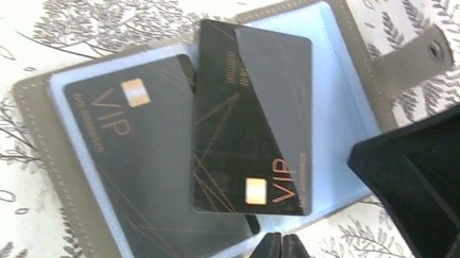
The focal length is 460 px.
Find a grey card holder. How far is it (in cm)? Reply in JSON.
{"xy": [357, 81], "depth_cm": 22.4}
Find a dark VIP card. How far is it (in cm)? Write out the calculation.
Pixel: (254, 78)
Endpoints: (251, 214), (254, 29)
Apparent size = sqrt((254 - 251)^2 + (214 - 29)^2) = 185 px
Actual size ≈ 8.3 cm
Depth = focal length * actual size / apparent size = 460 * 8.3 / 185 = 20.6 cm
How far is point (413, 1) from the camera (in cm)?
24.9
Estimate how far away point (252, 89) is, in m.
0.202
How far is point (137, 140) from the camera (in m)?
0.185
